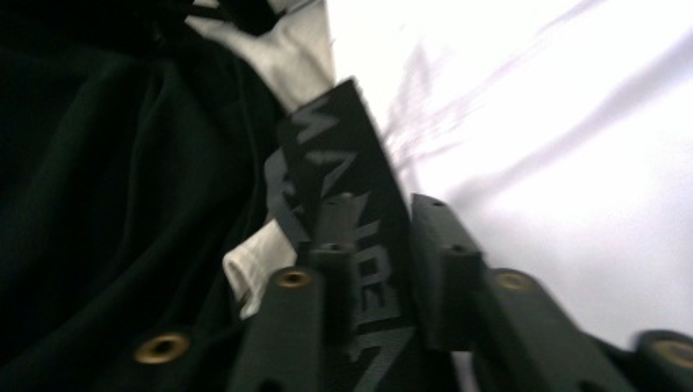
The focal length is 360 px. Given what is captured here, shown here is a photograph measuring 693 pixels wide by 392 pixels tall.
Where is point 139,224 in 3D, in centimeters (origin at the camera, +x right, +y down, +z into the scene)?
(-13.5, 1.9, 23.2)

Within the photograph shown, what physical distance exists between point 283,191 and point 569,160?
10.9cm

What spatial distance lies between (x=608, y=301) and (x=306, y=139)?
0.121m

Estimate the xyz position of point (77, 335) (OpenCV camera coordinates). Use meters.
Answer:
(-0.167, 0.087, 0.219)

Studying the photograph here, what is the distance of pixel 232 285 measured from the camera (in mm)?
242

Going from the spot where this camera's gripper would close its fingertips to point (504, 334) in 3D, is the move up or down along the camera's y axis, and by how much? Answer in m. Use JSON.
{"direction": "down", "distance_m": 0.017}

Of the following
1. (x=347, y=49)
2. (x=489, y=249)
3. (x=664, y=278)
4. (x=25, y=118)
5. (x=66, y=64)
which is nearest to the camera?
(x=664, y=278)

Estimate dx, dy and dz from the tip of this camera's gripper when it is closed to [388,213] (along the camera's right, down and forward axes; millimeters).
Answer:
(5, -1, 2)

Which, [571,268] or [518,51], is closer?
[571,268]

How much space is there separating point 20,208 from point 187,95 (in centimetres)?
12.2

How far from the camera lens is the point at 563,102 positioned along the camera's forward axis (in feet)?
0.415

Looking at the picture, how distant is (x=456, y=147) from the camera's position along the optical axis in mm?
141

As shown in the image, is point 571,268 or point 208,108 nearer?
point 571,268

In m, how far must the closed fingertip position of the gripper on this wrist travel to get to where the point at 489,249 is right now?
0.045

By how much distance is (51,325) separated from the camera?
0.702ft

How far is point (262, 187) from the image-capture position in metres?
0.254

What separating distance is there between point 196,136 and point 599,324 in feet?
0.794

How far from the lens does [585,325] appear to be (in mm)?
104

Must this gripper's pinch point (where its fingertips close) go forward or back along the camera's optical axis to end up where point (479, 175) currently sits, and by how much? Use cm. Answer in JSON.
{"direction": "forward", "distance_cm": 2.1}

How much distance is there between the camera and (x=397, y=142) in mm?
155

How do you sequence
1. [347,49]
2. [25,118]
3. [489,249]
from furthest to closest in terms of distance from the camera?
1. [25,118]
2. [347,49]
3. [489,249]

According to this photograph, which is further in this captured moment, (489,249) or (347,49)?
(347,49)

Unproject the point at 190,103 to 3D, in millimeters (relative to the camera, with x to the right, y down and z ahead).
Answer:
(-112, -67, 256)

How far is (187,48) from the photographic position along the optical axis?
319mm

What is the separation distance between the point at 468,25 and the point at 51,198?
0.251m

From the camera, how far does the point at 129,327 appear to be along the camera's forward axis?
0.237 m

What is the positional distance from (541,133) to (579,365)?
0.097 meters
